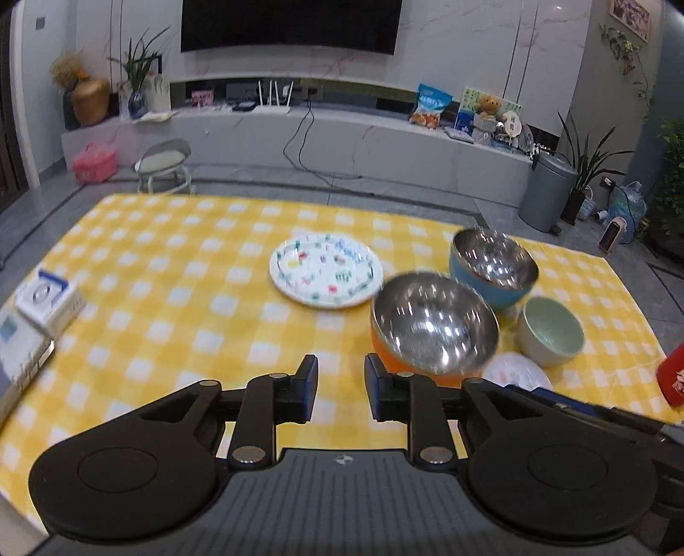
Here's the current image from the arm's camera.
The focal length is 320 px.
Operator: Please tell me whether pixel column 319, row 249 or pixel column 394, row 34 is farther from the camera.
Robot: pixel column 394, row 34
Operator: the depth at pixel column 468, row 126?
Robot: approx. 1.56 metres
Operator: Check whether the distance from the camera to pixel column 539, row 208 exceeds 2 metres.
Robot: no
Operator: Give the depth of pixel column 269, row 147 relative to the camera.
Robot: approx. 1.52 metres
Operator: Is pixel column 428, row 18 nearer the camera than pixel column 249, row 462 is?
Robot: no
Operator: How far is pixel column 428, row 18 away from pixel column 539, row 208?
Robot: approx. 1.19 metres
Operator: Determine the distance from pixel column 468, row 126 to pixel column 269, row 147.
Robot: approx. 1.11 metres
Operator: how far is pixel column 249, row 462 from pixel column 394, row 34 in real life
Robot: approx. 1.76 metres
